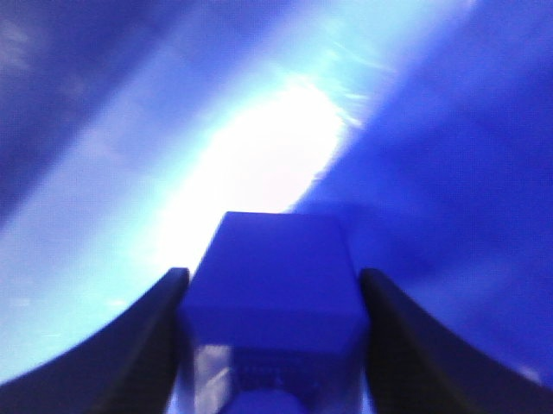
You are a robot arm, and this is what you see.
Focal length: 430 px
spatial distance the spot at (33, 178) to the spot at (160, 283) (metres) = 0.16
viewer distance to the spot at (518, 165) (metres) = 0.18
range to the spot at (98, 241) (metres) = 0.22
camera-nearest of the spot at (434, 46) and the spot at (160, 283) = spot at (160, 283)
